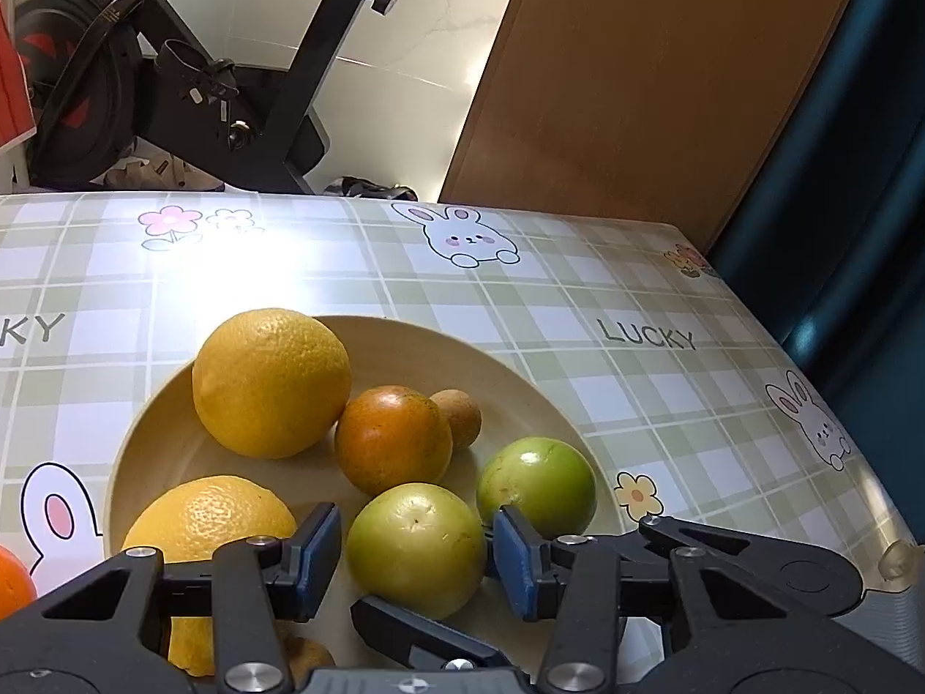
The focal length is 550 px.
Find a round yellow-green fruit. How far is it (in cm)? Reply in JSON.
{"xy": [272, 372], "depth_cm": 17.4}
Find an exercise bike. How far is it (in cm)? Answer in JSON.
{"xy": [244, 125], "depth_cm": 83.9}
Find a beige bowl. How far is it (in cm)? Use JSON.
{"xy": [167, 449], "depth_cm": 18.4}
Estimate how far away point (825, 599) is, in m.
0.119
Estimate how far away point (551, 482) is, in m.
0.179
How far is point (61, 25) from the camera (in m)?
0.694
